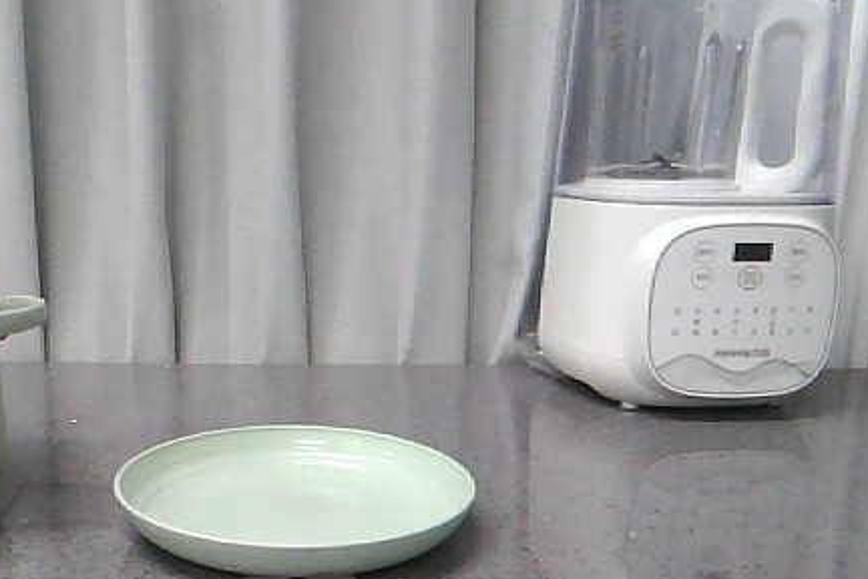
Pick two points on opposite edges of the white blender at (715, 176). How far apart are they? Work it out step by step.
Physical size ≈ 22.3 cm
Opposite edges: (557, 170), (832, 182)
Size in the image = √((832 − 557)² + (182 − 170)²) = 275 px
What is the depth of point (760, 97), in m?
0.77
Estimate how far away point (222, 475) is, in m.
0.60
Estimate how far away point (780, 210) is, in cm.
74.9
